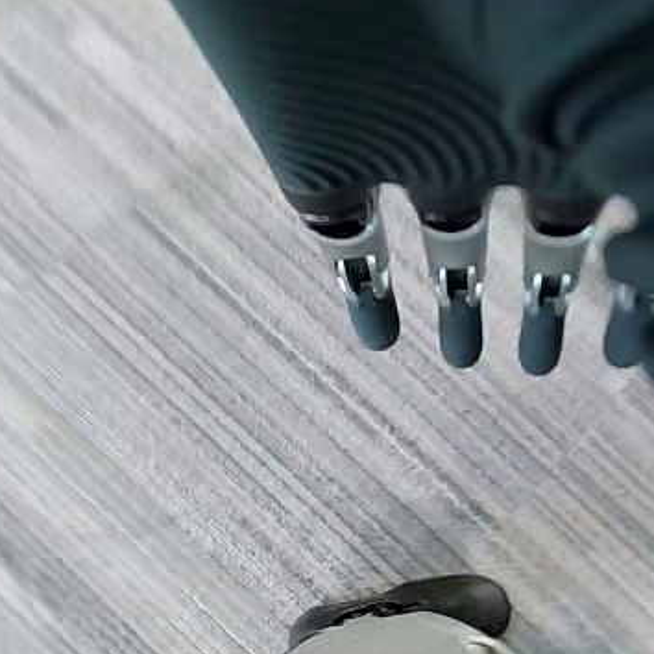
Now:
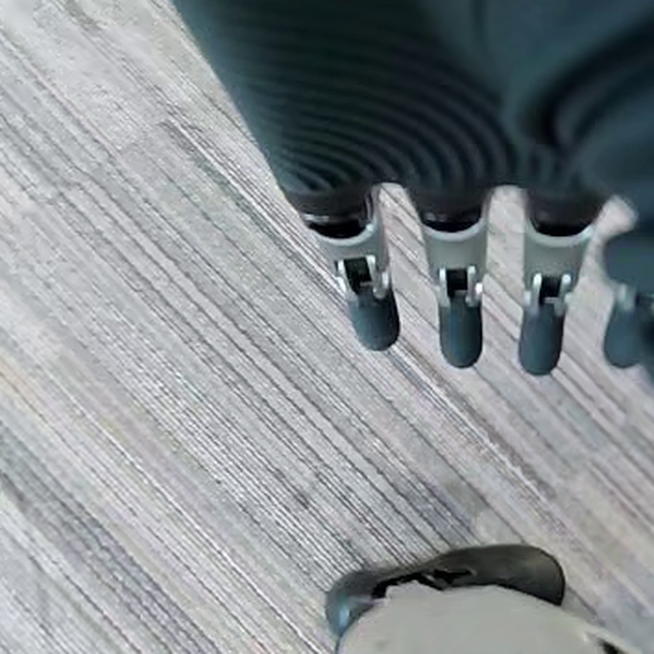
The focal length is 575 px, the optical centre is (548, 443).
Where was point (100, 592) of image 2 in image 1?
[79, 639]
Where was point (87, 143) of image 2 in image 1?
[59, 229]
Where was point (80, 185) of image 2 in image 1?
[54, 269]
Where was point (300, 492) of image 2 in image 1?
[263, 537]
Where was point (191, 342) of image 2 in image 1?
[159, 406]
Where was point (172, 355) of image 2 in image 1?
[143, 419]
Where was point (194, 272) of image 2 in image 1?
[162, 342]
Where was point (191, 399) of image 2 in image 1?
[160, 458]
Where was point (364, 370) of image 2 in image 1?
[321, 422]
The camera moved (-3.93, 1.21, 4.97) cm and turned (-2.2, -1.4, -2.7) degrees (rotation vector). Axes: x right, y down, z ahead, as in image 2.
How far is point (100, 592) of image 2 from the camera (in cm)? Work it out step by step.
Same point in image 1: (79, 639)
Lens distortion: small
Corrected for the turn = (79, 639) rotated by (2.2, 1.4, 2.7) degrees = (99, 590)
Parallax in y = 590 - 592 = -2 px, too small to triangulate
Estimated depth: about 41.7 cm
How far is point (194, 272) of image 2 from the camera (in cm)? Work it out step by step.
Same point in image 1: (162, 342)
Lens distortion: small
Corrected for the turn = (162, 342) rotated by (2.2, 1.4, 2.7) degrees = (185, 303)
Parallax in y = 303 - 272 = 31 px
Pixels from centre = 303 - 443 = -140 px
Depth = (focal length * move down - pixels from centre * move ahead) / parallax = (575 * 1.21 - (-140) * 4.97) / 31 = (695.75 - (-695.8)) / 31 = 1391.55 / 31 = 44.9 cm
